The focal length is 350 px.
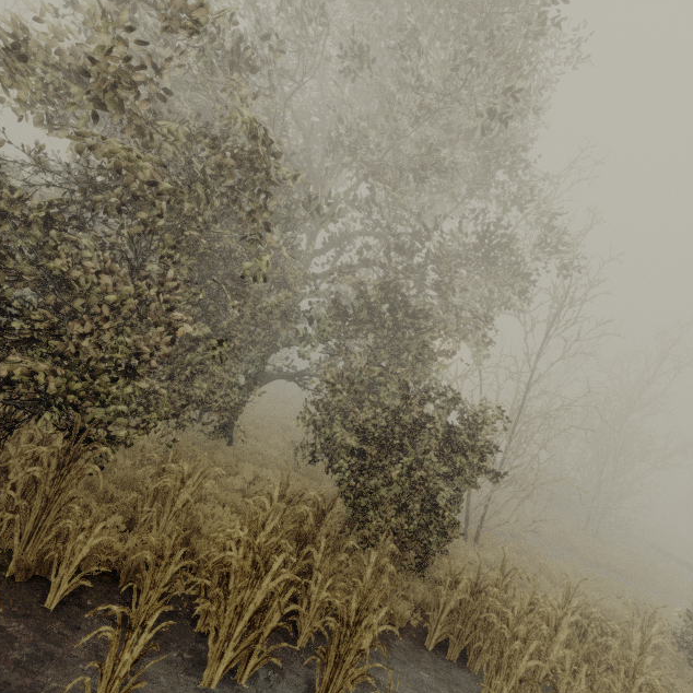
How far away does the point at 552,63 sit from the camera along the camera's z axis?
8.85 metres

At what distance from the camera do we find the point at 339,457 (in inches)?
312

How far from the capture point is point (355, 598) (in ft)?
14.2

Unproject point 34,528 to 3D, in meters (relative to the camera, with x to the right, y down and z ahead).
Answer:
(-3.88, 2.26, 4.34)

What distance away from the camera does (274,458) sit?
12270 millimetres

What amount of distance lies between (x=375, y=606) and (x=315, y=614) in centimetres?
126

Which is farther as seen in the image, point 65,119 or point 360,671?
point 65,119

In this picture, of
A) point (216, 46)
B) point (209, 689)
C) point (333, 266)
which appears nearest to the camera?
point (209, 689)

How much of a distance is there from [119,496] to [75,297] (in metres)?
3.42

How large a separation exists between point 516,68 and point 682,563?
3315 centimetres

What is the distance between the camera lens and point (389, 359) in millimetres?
9418

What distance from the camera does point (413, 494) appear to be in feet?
24.3

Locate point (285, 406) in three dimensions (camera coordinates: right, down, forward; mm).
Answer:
(-4392, 4326, 25359)

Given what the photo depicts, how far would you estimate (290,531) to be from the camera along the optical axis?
5819 millimetres

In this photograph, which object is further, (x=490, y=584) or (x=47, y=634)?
(x=490, y=584)

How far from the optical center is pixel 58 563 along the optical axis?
439cm

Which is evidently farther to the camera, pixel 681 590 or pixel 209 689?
pixel 681 590

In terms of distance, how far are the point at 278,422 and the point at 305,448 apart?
7.55m

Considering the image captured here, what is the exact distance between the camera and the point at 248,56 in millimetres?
5806

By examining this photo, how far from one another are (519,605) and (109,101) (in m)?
8.84

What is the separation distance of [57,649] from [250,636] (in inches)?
78.3

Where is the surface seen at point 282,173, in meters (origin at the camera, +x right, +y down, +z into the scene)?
(-0.86, -2.34, 4.71)

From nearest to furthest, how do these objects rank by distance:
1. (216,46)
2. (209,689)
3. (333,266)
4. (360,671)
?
(209,689) → (360,671) → (216,46) → (333,266)
